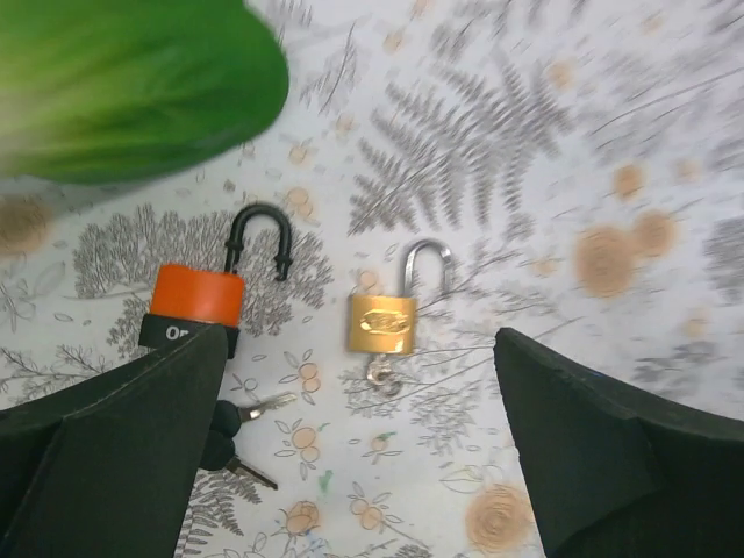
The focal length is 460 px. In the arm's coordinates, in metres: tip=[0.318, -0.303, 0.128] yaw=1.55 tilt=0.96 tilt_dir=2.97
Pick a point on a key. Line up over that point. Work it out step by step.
Key: at (217, 456)
Going straight down, the gripper lands at: (318, 328)
Gap right in the image ~ -0.052 m
Gap up in the image ~ -0.065 m
Image right, in the arm's axes = (cos(yaw), sin(yaw)) = (cos(1.55), sin(1.55)) = (0.021, 1.000)
Image up, in the arm's axes = (-sin(yaw), cos(yaw)) = (-1.000, 0.021)
Move = gap right * image right + gap up * image up = -0.052 * (0.021, 1.000) + (-0.065) * (-1.000, 0.021) = (0.064, -0.053) m
Goal = tip + move = (0.318, -0.303) + (0.064, -0.053) = (0.382, -0.356) m
Length of the move = sqrt(0.064**2 + (-0.053)**2) = 0.083 m
Lined up before the move (within 0.02 m)? 0.083 >= 0.02, so no
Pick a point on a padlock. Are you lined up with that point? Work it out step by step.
Padlock: at (190, 297)
Going straight down, the gripper lands at: (318, 328)
Gap right in the image ~ -0.065 m
Gap up in the image ~ 0.016 m
Image right, in the arm's axes = (cos(yaw), sin(yaw)) = (cos(1.55), sin(1.55)) = (0.021, 1.000)
Image up, in the arm's axes = (-sin(yaw), cos(yaw)) = (-1.000, 0.021)
Move = gap right * image right + gap up * image up = -0.065 * (0.021, 1.000) + 0.016 * (-1.000, 0.021) = (-0.017, -0.065) m
Goal = tip + move = (0.318, -0.303) + (-0.017, -0.065) = (0.301, -0.368) m
Length of the move = sqrt((-0.017)**2 + (-0.065)**2) = 0.067 m
Lined up (within 0.02 m)? 0.067 >= 0.02, so no
